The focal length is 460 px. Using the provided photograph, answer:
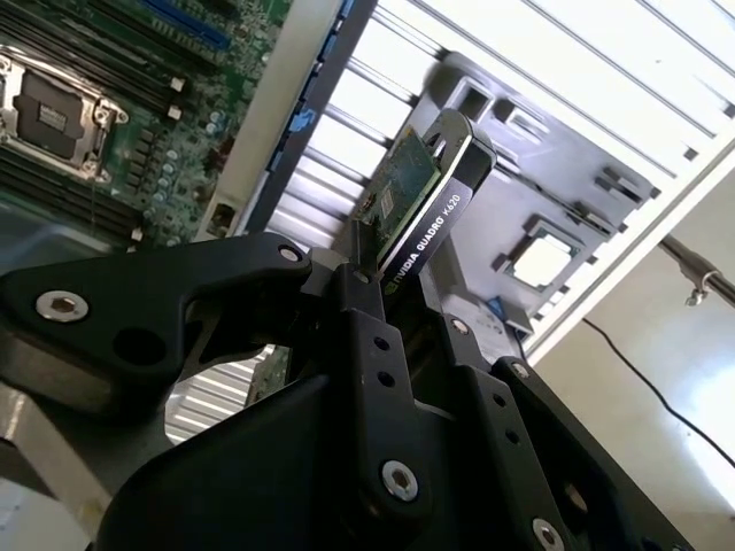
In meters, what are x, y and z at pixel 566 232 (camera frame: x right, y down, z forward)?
(0.183, -0.038, 0.413)

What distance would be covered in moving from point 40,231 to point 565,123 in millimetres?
447

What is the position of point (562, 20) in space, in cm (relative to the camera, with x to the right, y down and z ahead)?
(14.5, -18.8, 33.2)

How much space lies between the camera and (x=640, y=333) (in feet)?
5.191

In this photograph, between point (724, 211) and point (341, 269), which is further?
point (724, 211)

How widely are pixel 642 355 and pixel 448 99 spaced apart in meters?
1.671

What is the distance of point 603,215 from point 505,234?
87 millimetres

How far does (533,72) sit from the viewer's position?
351 mm

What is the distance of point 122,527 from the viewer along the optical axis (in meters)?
0.050

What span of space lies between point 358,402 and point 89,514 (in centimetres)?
3.9

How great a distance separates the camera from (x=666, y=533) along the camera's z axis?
7.9cm

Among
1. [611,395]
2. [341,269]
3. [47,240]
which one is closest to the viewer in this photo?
[341,269]

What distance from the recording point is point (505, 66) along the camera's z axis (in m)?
0.348

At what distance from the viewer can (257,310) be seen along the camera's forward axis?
0.338 ft

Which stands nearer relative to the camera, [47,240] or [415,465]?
[415,465]

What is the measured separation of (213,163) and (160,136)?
0.044m

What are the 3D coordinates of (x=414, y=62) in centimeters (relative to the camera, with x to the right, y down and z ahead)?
(3.7, -16.2, 34.6)

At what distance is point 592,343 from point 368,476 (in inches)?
68.61

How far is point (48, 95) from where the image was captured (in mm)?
337

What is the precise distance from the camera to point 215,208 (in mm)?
230

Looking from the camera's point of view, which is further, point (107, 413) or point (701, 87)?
point (701, 87)

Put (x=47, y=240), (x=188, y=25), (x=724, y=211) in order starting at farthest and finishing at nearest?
1. (x=724, y=211)
2. (x=47, y=240)
3. (x=188, y=25)

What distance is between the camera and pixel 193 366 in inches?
3.51
